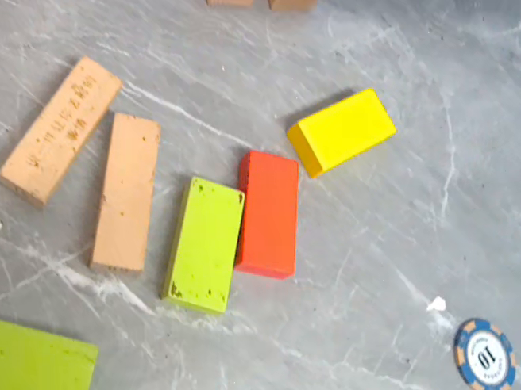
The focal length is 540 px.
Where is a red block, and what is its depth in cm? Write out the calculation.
Position in the image: (265, 176)
Opposite edges: (265, 275), (269, 154)
Size in pixels = sqrt((269 - 265)**2 + (275 - 154)**2) = 121 px
Real size ~ 6.2 cm
Depth = focal length * real size / size in pixels = 540 * 6.2 / 121 = 27.7 cm
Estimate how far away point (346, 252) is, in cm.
30.5
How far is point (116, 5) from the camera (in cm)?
31.2
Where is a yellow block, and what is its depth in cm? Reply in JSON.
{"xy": [350, 126], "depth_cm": 31.4}
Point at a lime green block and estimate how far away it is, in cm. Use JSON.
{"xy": [11, 364], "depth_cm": 22.5}
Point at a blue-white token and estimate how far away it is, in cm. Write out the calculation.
Position in the image: (482, 348)
Opposite edges: (459, 329), (509, 385)
Size in pixels = sqrt((509 - 459)**2 + (385 - 329)**2) = 75 px
Real size ~ 4.1 cm
Depth = focal length * real size / size in pixels = 540 * 4.1 / 75 = 29.5 cm
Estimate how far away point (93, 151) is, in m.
0.28
